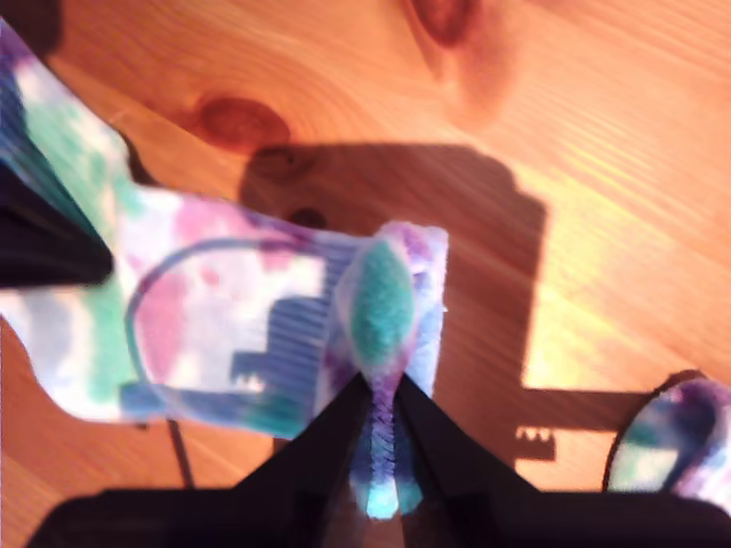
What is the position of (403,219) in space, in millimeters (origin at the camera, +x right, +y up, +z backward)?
(11, 19, -179)

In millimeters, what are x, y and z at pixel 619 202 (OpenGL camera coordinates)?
(80, 23, -169)

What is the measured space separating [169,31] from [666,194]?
0.18m

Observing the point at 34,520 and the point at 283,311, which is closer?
the point at 283,311

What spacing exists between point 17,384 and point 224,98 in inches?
5.28

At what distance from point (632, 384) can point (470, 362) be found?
5.1 cm

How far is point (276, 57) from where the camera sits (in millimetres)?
185

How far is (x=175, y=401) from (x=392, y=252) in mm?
104

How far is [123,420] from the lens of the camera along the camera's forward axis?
0.19m

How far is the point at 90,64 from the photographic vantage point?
0.20 meters

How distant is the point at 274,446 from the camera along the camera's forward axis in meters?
0.18

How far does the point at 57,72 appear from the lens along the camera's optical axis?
197 millimetres

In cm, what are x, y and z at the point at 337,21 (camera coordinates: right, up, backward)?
(-1.2, 8.8, -18.2)

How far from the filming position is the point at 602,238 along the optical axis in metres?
0.17

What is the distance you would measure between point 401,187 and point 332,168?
0.083 feet

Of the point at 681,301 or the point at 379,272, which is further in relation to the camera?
the point at 681,301

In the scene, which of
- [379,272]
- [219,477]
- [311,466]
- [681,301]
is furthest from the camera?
[219,477]

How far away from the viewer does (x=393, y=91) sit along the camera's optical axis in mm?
179

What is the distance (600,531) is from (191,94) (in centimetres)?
18.7

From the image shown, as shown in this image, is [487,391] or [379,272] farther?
[487,391]

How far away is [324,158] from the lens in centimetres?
18.3

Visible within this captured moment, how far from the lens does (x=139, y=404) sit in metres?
0.18

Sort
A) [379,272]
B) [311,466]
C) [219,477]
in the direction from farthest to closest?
1. [219,477]
2. [379,272]
3. [311,466]
